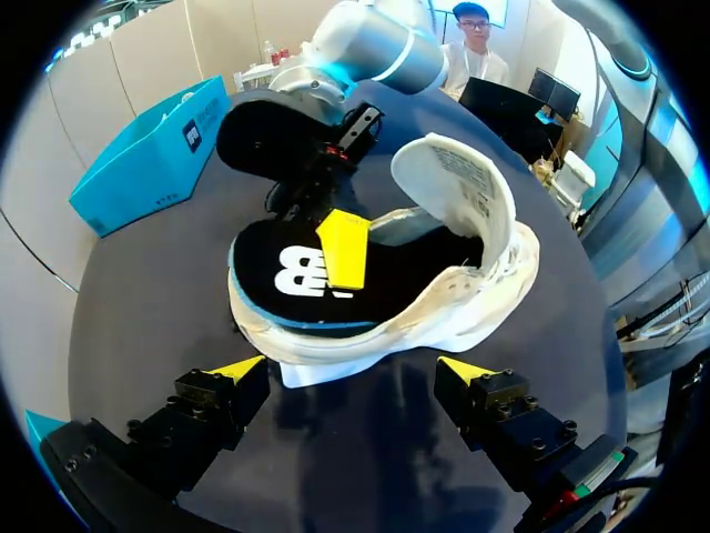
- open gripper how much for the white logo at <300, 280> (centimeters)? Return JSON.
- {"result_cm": 2.1}
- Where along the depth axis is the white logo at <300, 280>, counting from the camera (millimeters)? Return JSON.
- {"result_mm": 109}
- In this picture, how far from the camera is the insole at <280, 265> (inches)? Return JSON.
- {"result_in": 4.2}
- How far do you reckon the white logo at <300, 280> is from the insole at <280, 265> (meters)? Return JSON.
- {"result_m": 0.012}
